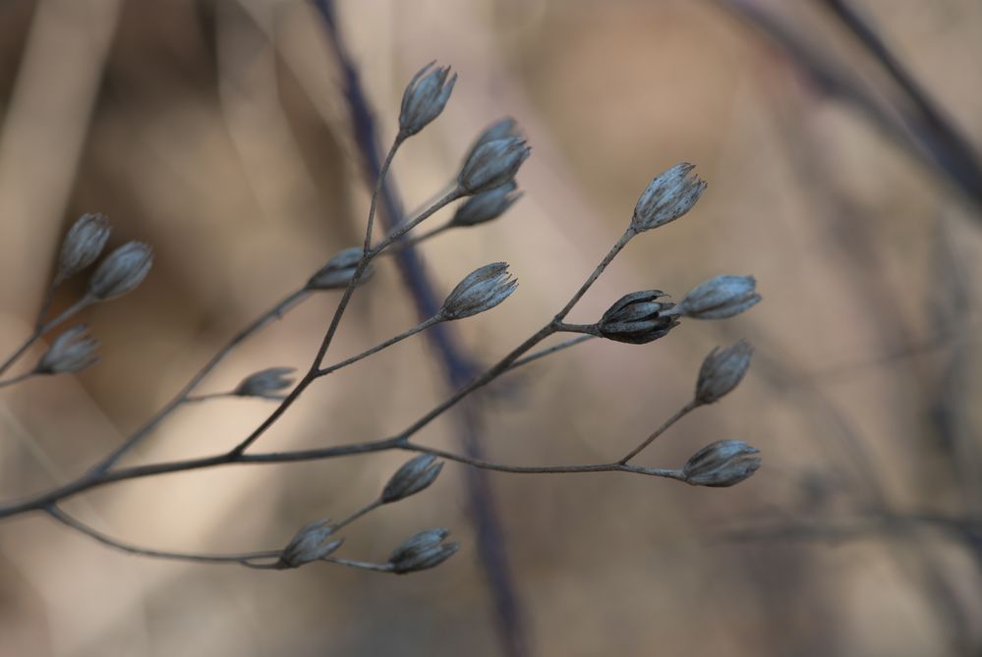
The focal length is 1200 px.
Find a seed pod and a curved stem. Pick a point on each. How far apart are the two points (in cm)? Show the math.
Seed pod: pixel (638, 318), depth ≈ 8.5 cm
Curved stem: pixel (162, 553), depth ≈ 8.7 cm
Difference across the image ≈ 3.8 cm
Depth difference = 8.7 - 8.5 = 0.2 cm
Distance = √(difference across the image² + depth difference²) = √(3.8² + 0.2²) = 3.8 cm
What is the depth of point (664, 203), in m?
0.089
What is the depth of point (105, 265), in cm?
9.7
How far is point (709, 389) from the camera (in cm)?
9.2
